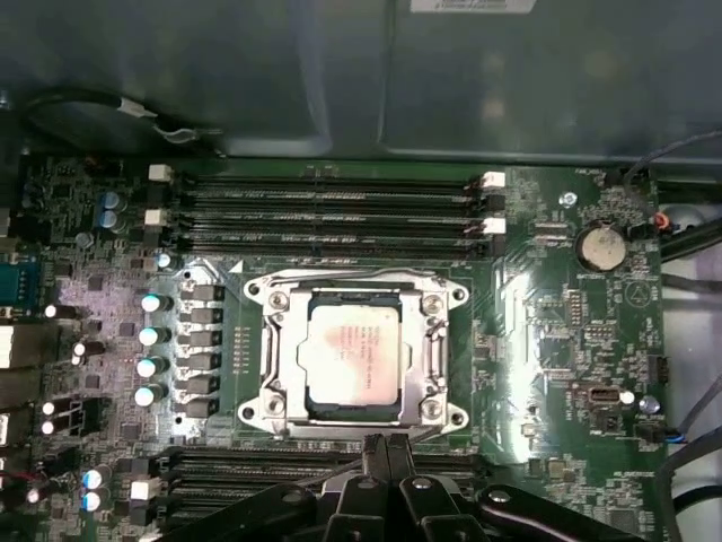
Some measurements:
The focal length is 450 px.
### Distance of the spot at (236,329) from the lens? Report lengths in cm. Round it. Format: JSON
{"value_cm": 21}

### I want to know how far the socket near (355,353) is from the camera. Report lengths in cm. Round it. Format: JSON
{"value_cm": 20}

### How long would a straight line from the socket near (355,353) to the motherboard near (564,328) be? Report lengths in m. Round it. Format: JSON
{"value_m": 0.10}

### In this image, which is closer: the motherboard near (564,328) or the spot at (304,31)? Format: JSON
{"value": "spot at (304,31)"}

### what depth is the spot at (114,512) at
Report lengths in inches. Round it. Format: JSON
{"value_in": 8}

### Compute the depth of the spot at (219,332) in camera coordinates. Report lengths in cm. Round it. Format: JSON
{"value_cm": 21}

